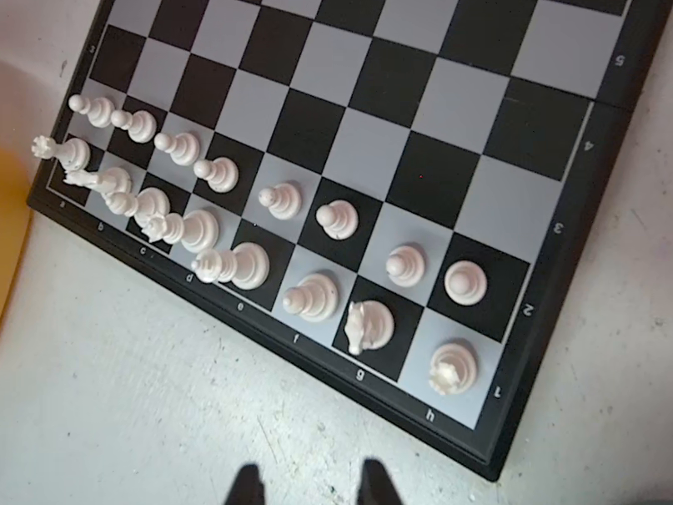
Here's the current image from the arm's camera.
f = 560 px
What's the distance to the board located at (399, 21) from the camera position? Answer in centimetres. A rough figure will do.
Roughly 25 cm.
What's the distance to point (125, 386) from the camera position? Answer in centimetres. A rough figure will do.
Roughly 31 cm.
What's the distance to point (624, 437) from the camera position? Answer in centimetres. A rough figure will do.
Roughly 23 cm.
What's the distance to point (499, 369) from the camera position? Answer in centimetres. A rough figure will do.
Roughly 23 cm.
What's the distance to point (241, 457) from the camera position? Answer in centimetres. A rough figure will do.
Roughly 29 cm.
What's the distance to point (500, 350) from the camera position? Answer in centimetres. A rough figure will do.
Roughly 23 cm.
